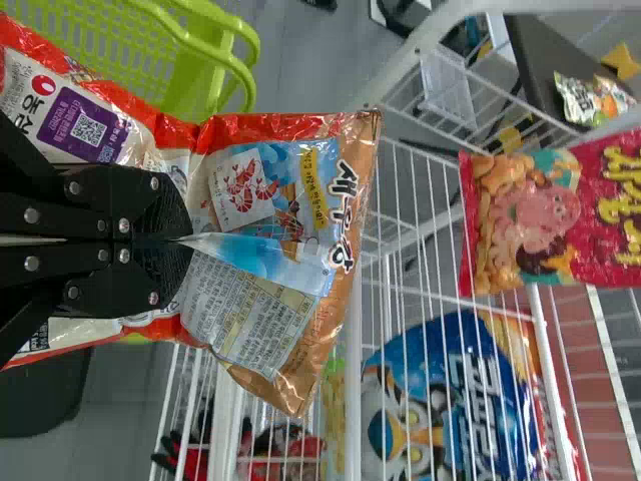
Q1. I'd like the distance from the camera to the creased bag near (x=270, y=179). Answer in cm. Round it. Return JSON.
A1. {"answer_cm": 19}

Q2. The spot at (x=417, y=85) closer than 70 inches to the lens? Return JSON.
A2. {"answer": false}

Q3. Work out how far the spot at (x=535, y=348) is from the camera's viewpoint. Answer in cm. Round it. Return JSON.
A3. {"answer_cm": 43}

